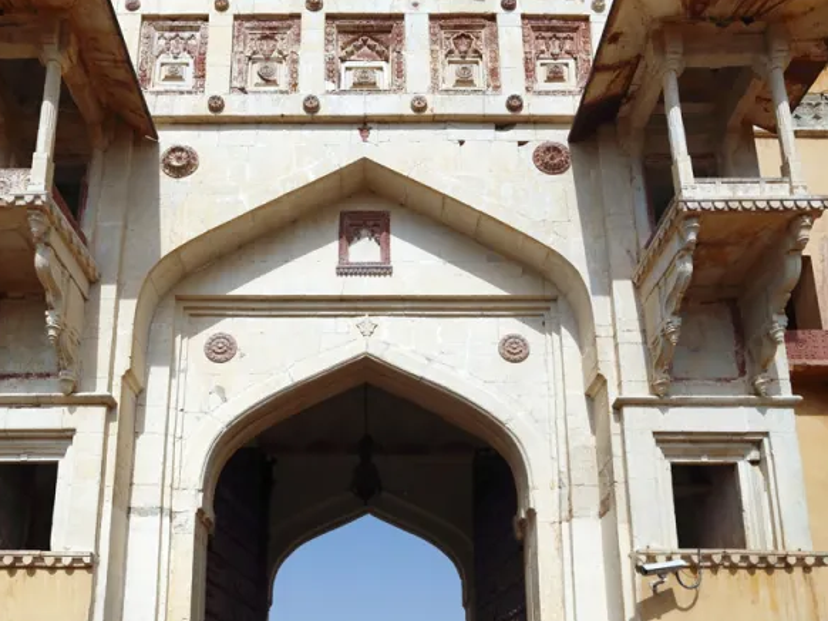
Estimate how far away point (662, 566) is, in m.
7.44
